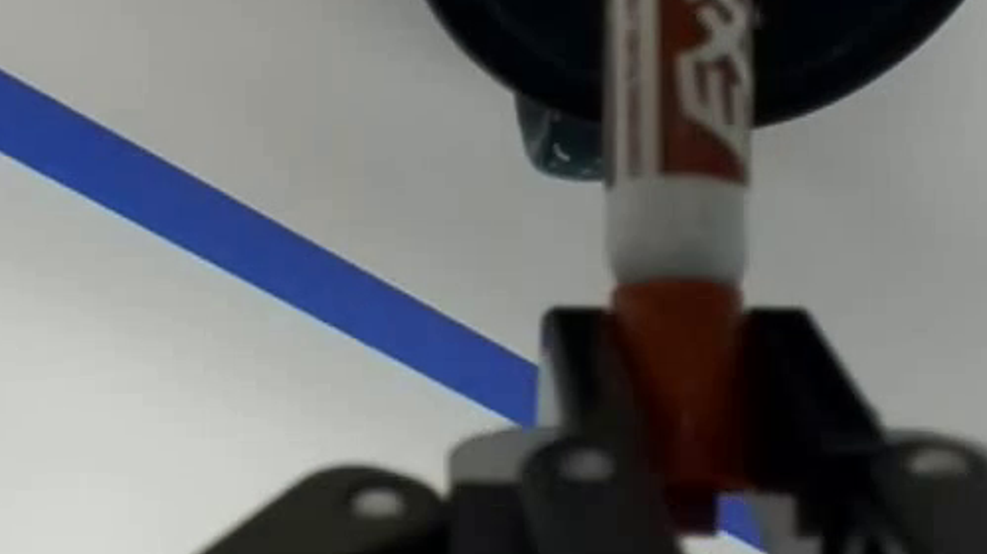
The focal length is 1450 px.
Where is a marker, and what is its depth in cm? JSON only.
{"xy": [681, 4], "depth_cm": 17.4}
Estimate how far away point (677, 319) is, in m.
0.165
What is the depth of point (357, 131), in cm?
38.5
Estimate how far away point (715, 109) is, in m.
0.171
